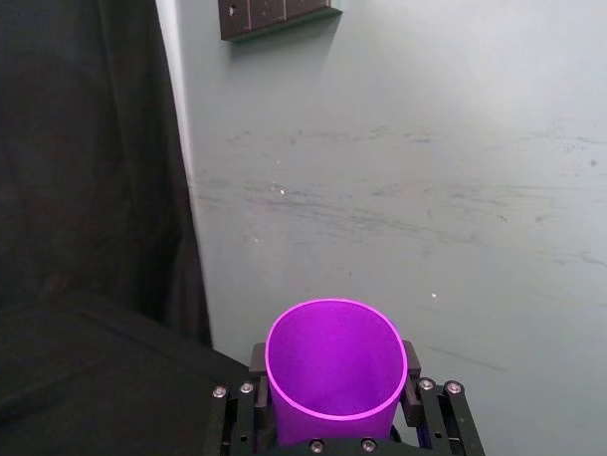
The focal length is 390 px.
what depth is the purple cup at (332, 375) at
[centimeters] 17.4 centimeters
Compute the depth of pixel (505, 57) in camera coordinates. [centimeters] 49.1 centimeters
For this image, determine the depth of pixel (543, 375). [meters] 0.533 meters
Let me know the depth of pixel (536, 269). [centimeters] 51.1 centimeters
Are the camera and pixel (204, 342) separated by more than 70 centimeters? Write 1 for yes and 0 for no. 1
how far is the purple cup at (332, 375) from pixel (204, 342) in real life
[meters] 0.969 meters
